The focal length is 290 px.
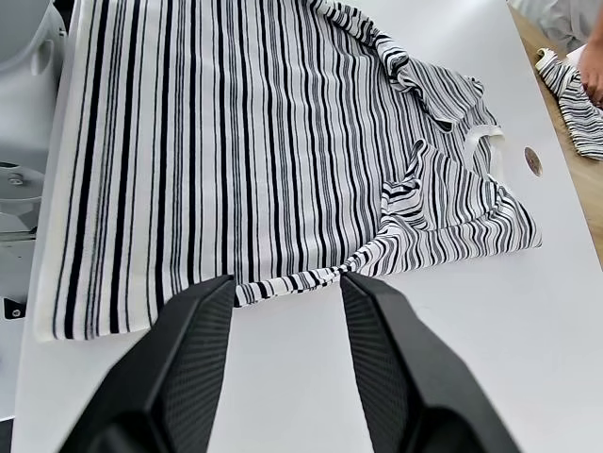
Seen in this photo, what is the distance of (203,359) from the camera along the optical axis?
7.2cm

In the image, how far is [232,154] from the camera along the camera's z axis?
18.4 centimetres

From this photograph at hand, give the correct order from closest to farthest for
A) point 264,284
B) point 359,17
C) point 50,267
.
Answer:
point 50,267, point 264,284, point 359,17

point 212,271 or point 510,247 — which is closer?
point 212,271

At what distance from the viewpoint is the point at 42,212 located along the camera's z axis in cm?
13.2

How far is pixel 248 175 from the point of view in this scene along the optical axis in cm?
18.5

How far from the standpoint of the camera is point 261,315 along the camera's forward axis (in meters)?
0.17

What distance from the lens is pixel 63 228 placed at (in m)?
0.13

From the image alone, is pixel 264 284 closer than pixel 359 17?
Yes

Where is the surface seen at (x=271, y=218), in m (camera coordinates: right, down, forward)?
(-0.018, -0.019, 0.185)

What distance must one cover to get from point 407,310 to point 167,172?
14.9 centimetres

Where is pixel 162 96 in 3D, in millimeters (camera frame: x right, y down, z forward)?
(-82, -91, 172)

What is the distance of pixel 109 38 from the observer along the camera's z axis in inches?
6.54

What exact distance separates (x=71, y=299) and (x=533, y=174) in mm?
510

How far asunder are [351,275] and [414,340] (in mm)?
36

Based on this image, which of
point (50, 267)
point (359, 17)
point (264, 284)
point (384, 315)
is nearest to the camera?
point (384, 315)

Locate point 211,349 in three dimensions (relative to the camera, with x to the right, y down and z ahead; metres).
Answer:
(-0.024, 0.028, 0.078)

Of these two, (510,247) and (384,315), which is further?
(510,247)

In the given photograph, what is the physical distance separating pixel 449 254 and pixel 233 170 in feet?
0.63

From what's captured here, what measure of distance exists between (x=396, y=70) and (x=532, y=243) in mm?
236

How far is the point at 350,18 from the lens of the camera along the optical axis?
0.27m

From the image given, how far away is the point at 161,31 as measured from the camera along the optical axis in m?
0.18
